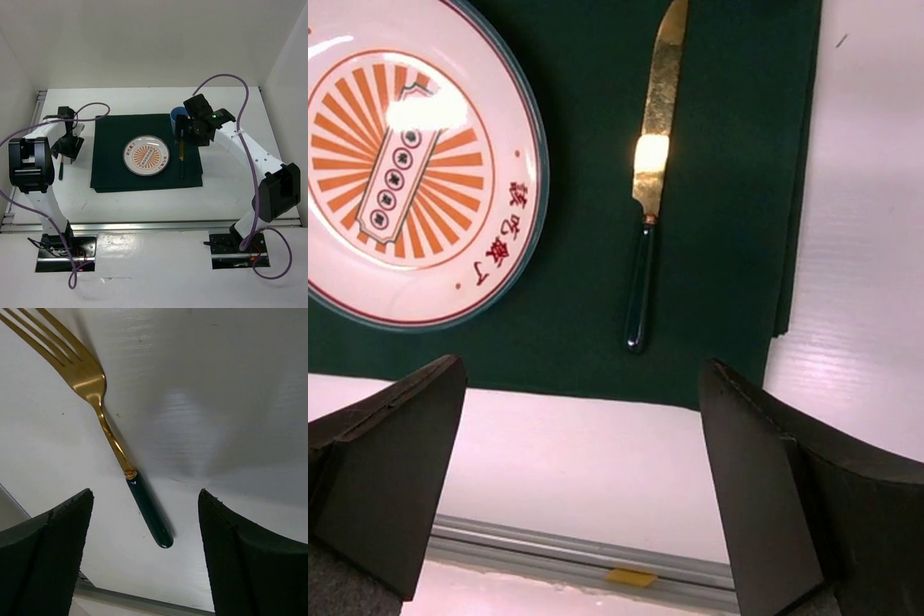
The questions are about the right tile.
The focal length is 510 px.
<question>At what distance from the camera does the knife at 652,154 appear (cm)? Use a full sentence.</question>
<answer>The knife at 652,154 lies at roughly 26.9 cm from the camera.</answer>
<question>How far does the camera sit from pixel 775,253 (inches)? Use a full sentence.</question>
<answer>Pixel 775,253 sits 10.9 in from the camera.</answer>
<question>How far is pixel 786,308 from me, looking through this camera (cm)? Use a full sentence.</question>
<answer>The estimated depth of pixel 786,308 from the camera is 28.9 cm.</answer>
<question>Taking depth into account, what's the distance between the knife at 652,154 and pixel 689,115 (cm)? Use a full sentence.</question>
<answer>Going straight from the knife at 652,154 to pixel 689,115 covers 2.7 cm.</answer>
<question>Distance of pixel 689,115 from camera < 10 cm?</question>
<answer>No.</answer>
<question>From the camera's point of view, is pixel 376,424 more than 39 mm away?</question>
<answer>Yes.</answer>
